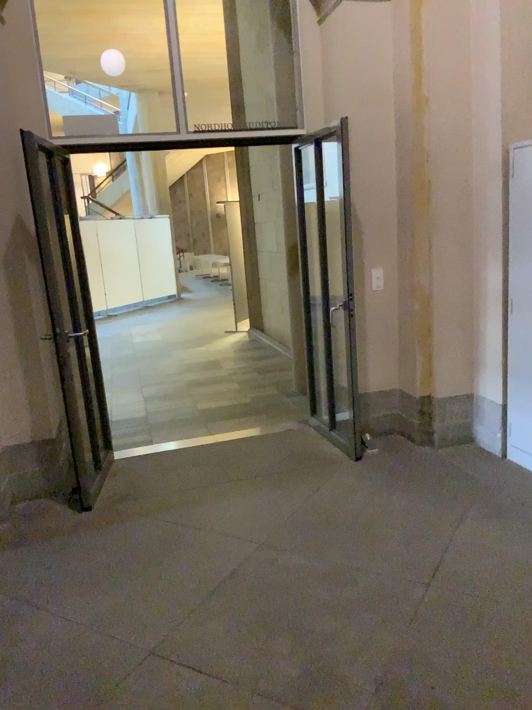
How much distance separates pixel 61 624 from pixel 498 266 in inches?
120

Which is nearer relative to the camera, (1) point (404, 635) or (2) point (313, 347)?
(1) point (404, 635)

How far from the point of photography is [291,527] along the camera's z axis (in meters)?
3.08

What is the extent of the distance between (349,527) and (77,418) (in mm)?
1637

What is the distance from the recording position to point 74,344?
339 centimetres

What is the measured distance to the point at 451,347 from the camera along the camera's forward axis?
3852mm

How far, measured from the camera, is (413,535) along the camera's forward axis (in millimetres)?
2896

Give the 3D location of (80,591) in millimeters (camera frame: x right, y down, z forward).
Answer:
(-836, 1103, 2678)

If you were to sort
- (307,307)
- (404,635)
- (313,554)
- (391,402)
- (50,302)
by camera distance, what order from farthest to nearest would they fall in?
1. (307,307)
2. (391,402)
3. (50,302)
4. (313,554)
5. (404,635)

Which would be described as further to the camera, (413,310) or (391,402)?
(391,402)

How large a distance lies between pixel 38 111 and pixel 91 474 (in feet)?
7.60

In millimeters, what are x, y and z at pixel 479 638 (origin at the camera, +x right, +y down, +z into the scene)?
(792, 1073, 2182)

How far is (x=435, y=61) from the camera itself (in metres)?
3.61

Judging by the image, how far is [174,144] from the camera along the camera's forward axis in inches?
159

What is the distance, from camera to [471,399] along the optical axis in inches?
155

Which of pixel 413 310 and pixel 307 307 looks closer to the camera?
pixel 413 310

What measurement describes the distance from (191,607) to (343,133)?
300 cm

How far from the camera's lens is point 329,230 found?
13.4 ft

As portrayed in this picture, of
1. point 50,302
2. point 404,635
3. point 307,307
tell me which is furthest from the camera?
point 307,307

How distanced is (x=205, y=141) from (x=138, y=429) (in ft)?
7.34

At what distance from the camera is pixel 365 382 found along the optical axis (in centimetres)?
436

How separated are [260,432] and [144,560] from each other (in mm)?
1733

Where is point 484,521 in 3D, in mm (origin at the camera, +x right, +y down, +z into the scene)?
(1100, 870, 2953)
